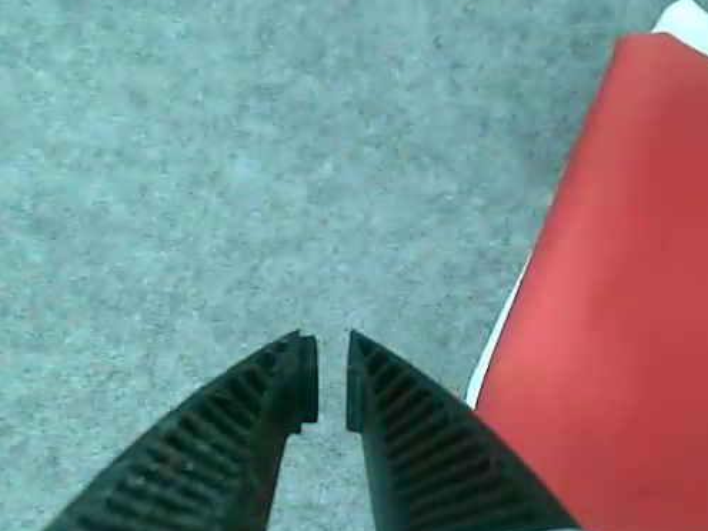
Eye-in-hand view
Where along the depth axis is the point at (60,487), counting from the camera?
25.5 cm.
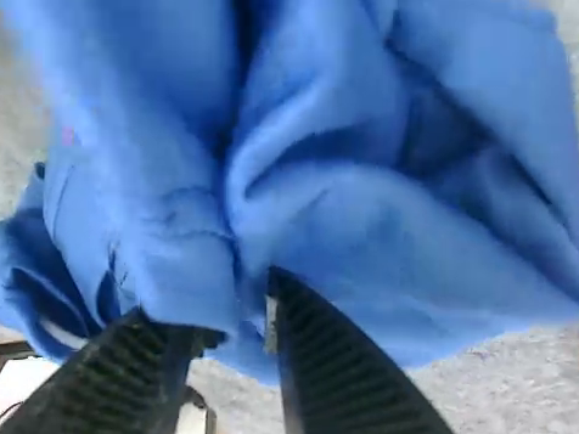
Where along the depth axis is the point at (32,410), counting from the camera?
8.5 cm.
